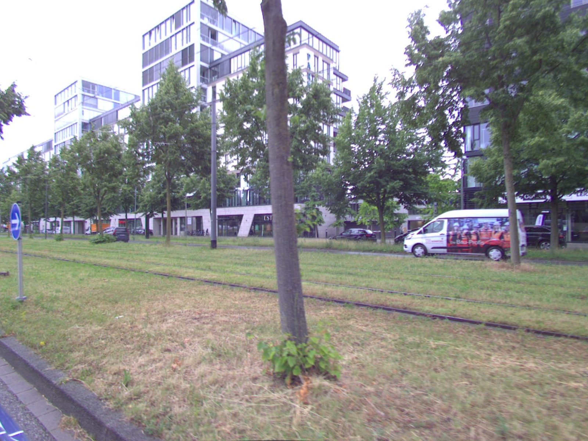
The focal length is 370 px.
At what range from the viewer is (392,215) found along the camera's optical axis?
4731cm

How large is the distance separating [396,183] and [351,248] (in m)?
6.28

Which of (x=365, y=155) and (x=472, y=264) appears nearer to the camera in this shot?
(x=472, y=264)

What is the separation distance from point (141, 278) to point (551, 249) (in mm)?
15513

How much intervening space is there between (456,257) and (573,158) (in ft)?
29.7

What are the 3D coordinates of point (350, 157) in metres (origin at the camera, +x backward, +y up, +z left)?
(-26.18, 4.33, -3.95)

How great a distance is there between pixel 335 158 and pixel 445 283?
21.0 m

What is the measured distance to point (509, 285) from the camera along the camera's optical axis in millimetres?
8242

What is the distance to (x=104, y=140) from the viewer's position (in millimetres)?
31322

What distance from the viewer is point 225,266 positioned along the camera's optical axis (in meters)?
11.9

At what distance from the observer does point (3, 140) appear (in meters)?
18.0

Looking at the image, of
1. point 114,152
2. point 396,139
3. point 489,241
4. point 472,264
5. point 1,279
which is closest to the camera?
point 1,279

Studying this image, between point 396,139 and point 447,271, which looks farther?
point 396,139

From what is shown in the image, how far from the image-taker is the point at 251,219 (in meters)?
54.5

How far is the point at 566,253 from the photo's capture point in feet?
59.1

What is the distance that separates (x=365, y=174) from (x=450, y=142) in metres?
14.4

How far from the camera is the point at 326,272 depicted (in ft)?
35.6

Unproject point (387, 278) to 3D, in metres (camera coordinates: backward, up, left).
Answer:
(-9.63, -1.45, -2.41)

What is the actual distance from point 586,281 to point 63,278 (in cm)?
1319

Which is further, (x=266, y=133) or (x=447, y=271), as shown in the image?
(x=447, y=271)

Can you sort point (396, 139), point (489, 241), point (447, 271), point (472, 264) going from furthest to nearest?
1. point (396, 139)
2. point (489, 241)
3. point (472, 264)
4. point (447, 271)

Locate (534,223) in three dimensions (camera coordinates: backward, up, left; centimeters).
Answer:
(-1575, -11, -1000)

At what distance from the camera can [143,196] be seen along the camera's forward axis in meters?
47.8
